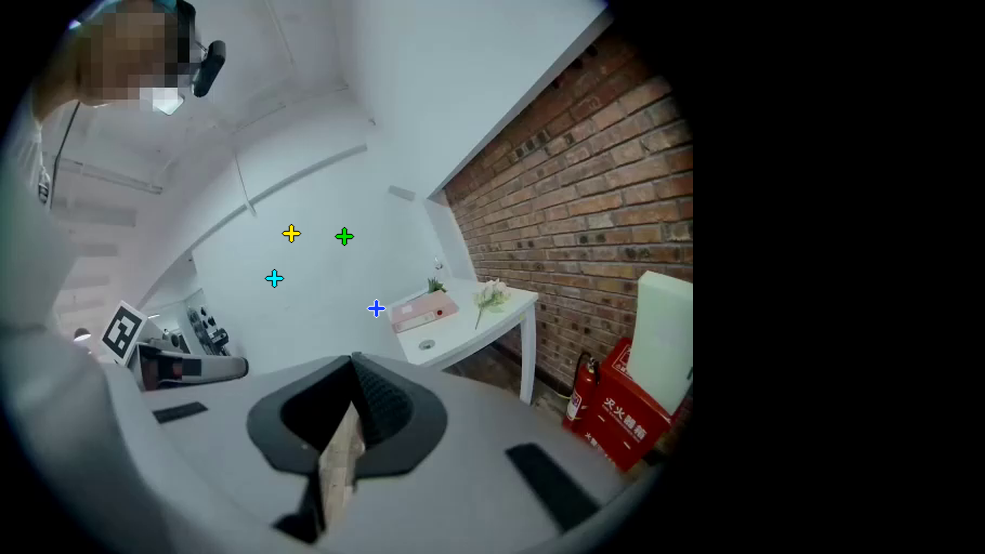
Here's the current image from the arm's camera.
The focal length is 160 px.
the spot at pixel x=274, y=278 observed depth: 1.4 metres.
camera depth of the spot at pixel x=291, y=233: 1.4 metres.
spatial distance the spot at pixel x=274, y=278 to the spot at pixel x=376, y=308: 1.0 metres.
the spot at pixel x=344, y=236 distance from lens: 1.4 metres.
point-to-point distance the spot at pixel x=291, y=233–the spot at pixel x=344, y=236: 0.5 metres.
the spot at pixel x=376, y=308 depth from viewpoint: 1.4 metres.
